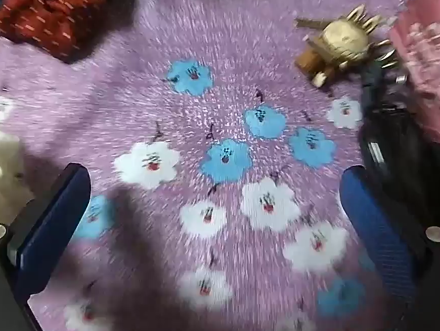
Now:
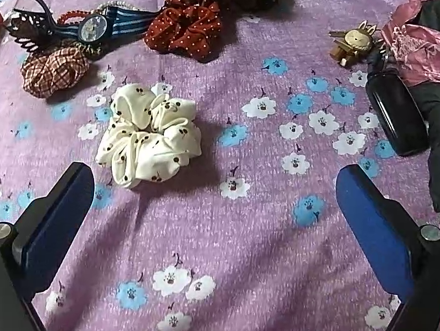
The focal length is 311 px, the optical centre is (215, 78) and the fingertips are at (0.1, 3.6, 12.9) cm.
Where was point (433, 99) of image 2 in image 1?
out of view
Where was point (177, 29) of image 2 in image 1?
[36, 4]
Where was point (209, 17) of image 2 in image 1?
out of view
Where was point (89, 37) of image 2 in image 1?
out of view
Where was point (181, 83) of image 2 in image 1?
[28, 99]
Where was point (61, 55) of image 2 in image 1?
out of view
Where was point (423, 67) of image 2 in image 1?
out of view
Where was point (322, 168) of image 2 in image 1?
[257, 299]
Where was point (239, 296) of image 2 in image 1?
out of view
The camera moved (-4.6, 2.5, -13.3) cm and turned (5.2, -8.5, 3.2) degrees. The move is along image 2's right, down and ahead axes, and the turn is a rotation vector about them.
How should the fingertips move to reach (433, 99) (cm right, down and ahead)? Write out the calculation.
Same point in image 1: out of view, so can't triangulate
Estimated depth ≈ 20.1 cm
Right of the camera ≈ 17.2 cm
Down from the camera ≈ 1.7 cm
Offset = (right, down, depth) - fingertips = (17.2, 1.7, 20.1) - (0.1, 3.6, 12.9) = (17.1, -1.9, 7.2) cm
Would the fingertips close on that exact spot? no
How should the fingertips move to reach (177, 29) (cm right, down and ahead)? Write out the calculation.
Same point in image 1: (36, 4)
Lens distortion: too large to triangulate
Estimated depth ≈ 31.1 cm
Right of the camera = (x - centre x) × depth / focal length = (177 - 215) × 31.1 / 311 = -3.8 cm
Down from the camera = (y - centre y) × depth / focal length = (29 - 78) × 31.1 / 311 = -4.9 cm
Offset = (right, down, depth) - fingertips = (-3.8, -4.9, 31.1) - (0.1, 3.6, 12.9) = (-3.9, -8.5, 18.2) cm
Would the fingertips close on that exact spot? no
